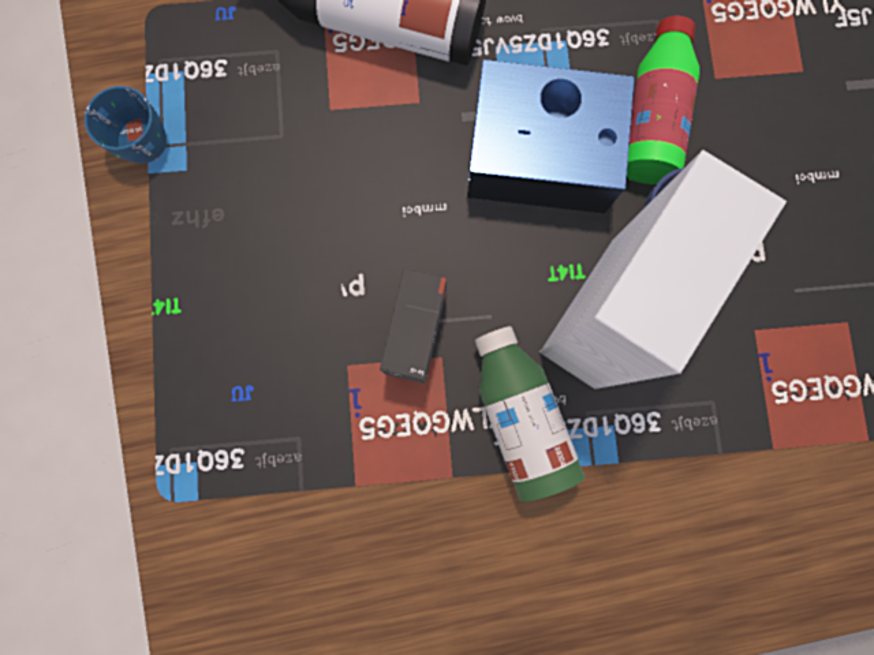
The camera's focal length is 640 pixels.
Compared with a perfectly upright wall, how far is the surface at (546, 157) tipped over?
90°
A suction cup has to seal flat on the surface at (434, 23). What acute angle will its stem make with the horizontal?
43°
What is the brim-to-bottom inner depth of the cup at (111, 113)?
40 millimeters
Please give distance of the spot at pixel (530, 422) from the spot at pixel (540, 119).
227 millimeters
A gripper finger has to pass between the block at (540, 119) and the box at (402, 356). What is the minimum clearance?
83 millimeters
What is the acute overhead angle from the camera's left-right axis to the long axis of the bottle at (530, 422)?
70°
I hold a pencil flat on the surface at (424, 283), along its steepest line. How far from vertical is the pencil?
90°
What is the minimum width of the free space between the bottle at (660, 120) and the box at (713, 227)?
55 millimeters
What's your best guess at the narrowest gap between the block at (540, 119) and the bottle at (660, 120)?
5 millimeters
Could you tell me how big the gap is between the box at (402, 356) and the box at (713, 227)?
85 millimeters
